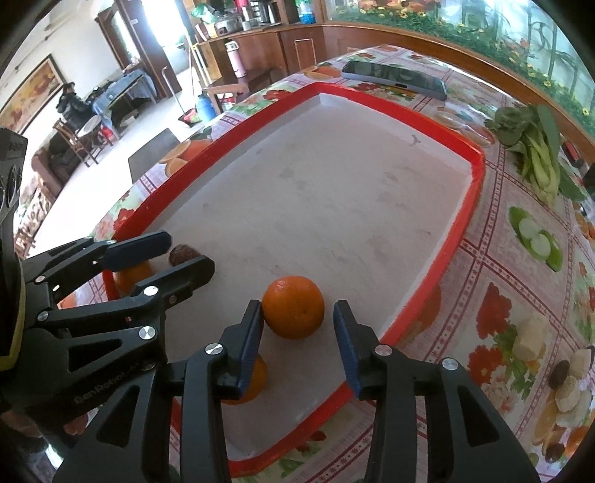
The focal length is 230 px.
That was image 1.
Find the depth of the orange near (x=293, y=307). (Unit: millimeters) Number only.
108
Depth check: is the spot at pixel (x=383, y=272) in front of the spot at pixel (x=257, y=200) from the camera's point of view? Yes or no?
yes
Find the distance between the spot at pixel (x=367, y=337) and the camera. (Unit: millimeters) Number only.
86
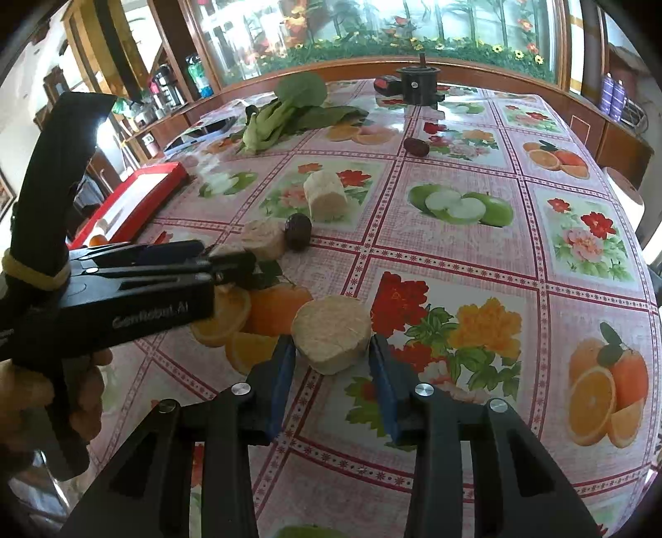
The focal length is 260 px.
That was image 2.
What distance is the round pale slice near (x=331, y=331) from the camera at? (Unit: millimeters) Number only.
109
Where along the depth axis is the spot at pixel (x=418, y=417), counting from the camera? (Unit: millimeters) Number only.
67
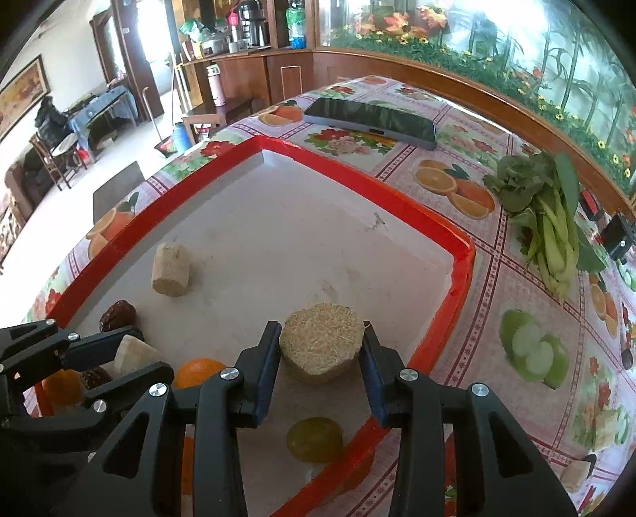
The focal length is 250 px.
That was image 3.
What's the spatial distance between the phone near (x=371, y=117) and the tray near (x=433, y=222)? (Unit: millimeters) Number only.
192
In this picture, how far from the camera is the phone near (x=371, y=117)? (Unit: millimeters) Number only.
253
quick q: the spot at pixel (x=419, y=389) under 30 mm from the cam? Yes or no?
no
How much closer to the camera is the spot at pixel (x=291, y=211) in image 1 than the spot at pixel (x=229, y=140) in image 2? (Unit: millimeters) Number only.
191
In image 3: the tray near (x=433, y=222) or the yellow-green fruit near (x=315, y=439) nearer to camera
yellow-green fruit
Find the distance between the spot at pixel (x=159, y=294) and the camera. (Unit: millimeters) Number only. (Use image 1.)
91
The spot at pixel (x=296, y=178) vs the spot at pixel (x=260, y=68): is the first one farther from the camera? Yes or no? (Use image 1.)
no
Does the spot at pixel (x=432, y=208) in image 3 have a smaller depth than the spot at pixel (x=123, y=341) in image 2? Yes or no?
no
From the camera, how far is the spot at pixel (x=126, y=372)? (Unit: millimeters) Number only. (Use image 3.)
90
